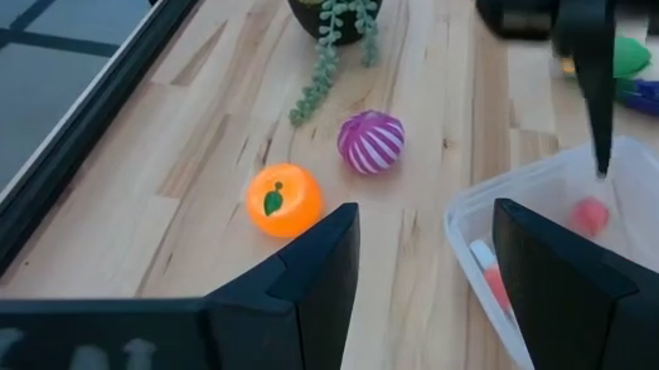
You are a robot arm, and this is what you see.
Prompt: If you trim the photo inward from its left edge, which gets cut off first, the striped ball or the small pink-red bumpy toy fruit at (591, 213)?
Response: the striped ball

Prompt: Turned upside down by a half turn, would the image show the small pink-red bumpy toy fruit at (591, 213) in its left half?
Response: yes

